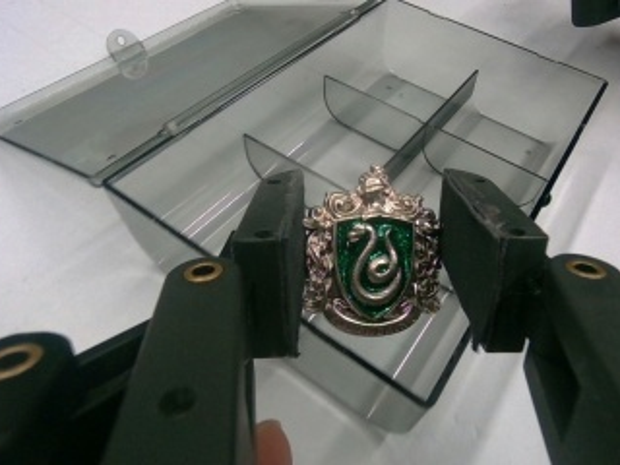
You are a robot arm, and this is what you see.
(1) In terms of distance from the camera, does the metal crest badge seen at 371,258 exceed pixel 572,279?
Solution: yes
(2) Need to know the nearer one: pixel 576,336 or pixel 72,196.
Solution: pixel 576,336
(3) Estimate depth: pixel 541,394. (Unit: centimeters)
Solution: 6.8 cm
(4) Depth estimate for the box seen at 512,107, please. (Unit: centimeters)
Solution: 22.7 cm
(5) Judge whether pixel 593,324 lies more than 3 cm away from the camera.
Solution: yes
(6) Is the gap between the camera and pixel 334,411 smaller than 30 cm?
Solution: yes
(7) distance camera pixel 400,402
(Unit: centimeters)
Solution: 10.5 cm
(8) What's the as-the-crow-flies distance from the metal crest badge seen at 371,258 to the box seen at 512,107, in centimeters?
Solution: 18.2 cm
